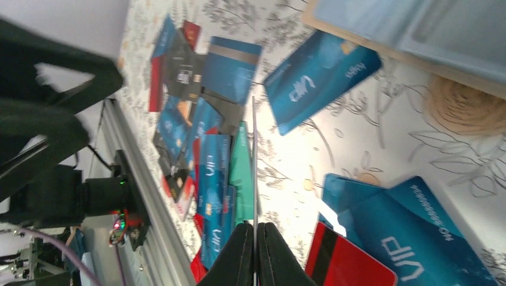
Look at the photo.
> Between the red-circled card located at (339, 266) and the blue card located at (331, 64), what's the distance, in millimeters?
Straight line: 127 millimeters.
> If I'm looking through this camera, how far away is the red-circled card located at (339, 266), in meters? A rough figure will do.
Approximately 0.15 meters.
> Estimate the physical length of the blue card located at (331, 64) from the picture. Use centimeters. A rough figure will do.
It's about 8 centimeters long.
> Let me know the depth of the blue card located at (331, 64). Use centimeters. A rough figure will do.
About 17 centimeters.
